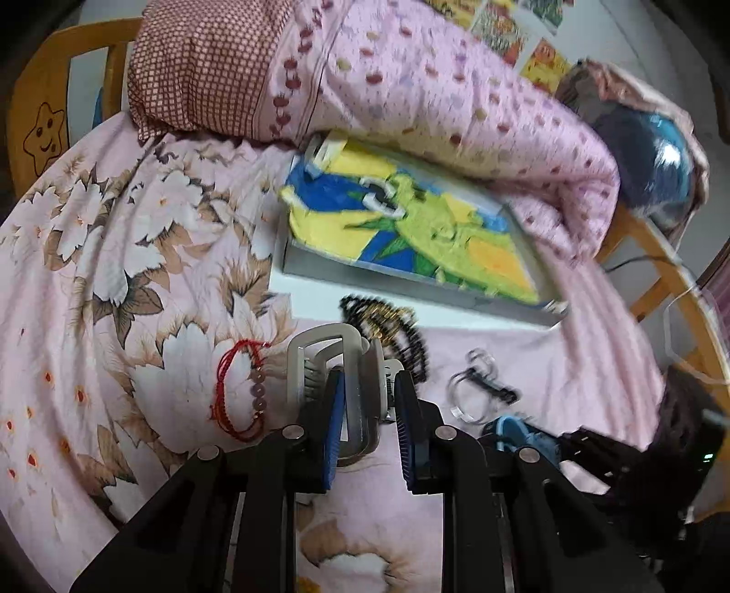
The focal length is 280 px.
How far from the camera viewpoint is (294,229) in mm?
196

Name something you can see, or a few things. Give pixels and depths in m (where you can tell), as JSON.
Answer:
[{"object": "bed", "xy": [137, 256], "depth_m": 0.162}, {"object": "red cord bracelet", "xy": [237, 397]}, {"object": "red-checked pillow", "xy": [205, 64]}]

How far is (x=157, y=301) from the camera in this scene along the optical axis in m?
0.15

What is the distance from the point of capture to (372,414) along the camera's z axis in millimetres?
106

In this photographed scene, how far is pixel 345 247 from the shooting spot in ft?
0.85

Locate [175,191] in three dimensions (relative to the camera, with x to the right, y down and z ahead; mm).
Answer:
(-195, -119, 220)

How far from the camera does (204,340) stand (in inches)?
6.13

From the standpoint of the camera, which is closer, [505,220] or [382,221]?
[382,221]

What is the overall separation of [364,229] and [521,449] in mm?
259

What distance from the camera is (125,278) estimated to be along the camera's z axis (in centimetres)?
14.9

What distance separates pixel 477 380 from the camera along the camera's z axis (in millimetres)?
223

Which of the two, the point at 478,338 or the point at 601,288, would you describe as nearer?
the point at 478,338

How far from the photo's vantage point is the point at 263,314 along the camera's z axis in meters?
0.19

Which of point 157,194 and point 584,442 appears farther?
point 157,194

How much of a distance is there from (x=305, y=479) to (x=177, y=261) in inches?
7.50

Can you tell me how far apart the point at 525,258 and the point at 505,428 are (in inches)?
12.78

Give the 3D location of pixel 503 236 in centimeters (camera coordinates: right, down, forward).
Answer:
(22.8, -11.7, 41.6)

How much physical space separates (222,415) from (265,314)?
78 mm
